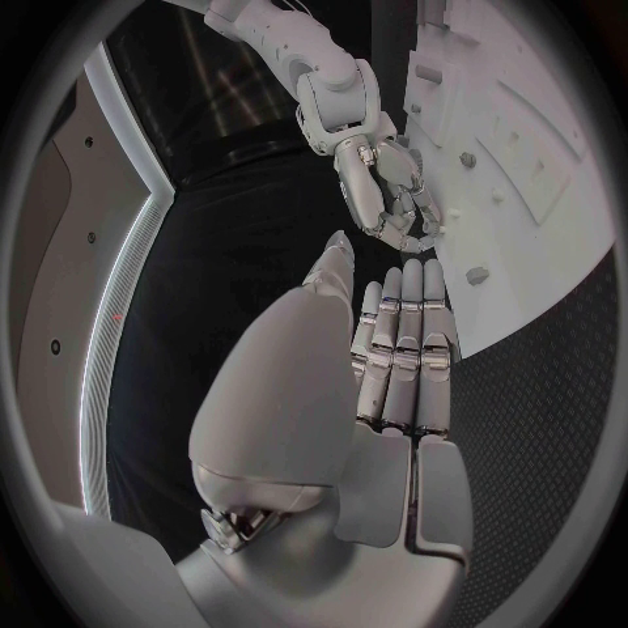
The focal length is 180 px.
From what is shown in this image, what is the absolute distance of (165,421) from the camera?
0.68 m

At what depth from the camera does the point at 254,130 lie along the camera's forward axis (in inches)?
40.66

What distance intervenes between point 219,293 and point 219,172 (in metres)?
1.03

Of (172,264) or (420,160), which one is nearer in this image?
(420,160)

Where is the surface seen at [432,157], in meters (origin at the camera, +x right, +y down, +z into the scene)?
(0.194, -0.211, 0.215)

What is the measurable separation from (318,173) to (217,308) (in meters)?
0.98

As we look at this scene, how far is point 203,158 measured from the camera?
1.10 meters

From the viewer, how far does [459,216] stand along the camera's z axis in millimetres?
183

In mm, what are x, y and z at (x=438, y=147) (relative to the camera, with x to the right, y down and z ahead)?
(192, -211, 191)

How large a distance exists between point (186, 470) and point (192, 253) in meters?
1.05

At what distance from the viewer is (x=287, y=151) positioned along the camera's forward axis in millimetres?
1216

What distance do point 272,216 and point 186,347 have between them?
79.9 centimetres

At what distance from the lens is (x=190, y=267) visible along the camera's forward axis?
972 mm

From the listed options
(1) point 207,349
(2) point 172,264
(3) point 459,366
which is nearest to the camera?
(3) point 459,366

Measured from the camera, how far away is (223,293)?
89.2cm

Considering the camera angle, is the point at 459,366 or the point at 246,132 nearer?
the point at 459,366

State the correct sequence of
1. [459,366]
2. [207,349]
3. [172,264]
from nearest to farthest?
[459,366], [207,349], [172,264]

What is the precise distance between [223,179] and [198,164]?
0.888ft

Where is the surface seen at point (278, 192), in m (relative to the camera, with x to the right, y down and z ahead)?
(-0.262, -0.674, 1.104)

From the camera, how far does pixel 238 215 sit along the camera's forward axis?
3.545ft

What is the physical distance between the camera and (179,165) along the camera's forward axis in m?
1.06

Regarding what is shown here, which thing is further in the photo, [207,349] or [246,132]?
[246,132]

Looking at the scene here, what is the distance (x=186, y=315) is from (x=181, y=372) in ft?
0.85
